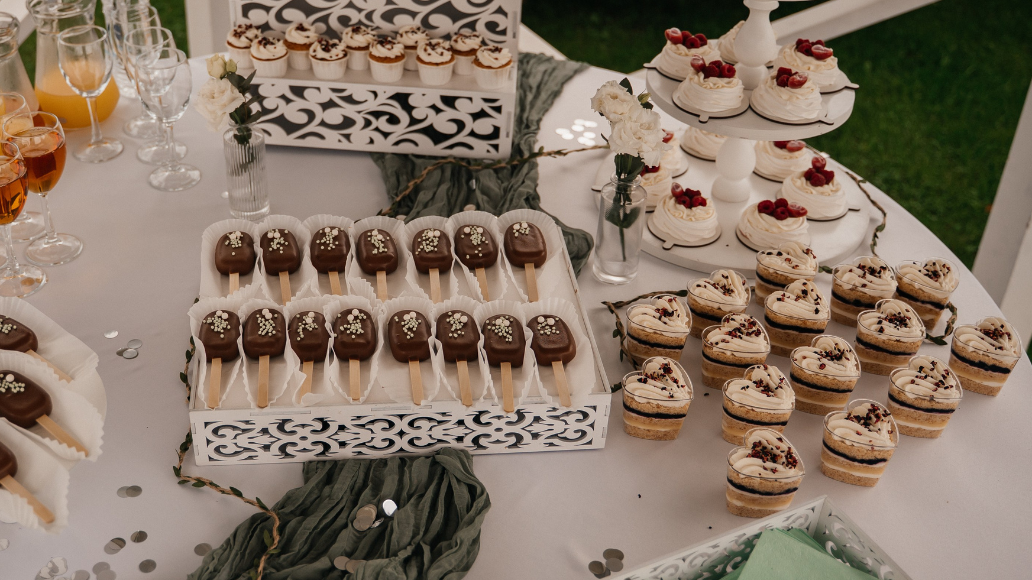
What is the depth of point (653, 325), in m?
1.247
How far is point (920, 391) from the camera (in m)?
1.135
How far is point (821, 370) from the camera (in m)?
1.189
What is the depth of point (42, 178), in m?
1.374
